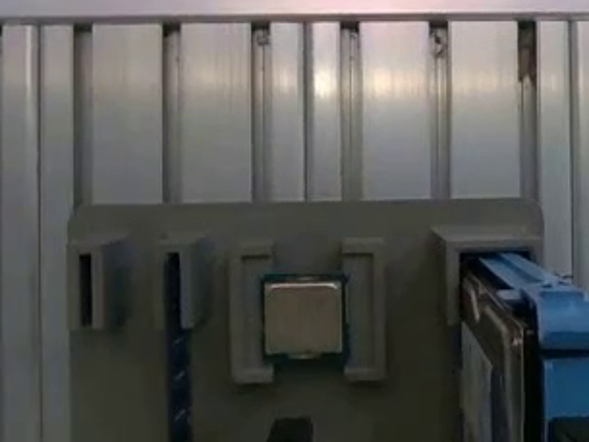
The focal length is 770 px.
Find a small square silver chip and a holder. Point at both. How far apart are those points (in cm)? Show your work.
Small square silver chip: at (302, 315), depth ≈ 32.0 cm
Holder: at (138, 232), depth ≈ 33.0 cm
Gap across the image ≈ 7.9 cm
Depth gap = 33.0 − 32.0 = 1.0 cm
Total distance = √(gap across the image² + depth gap²) = √(7.9² + 1.0²) = 8.0 cm
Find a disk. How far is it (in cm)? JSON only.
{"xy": [516, 358], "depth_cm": 19.2}
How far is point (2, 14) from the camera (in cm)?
34.0
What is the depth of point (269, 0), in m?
0.345
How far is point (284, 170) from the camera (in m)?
0.343
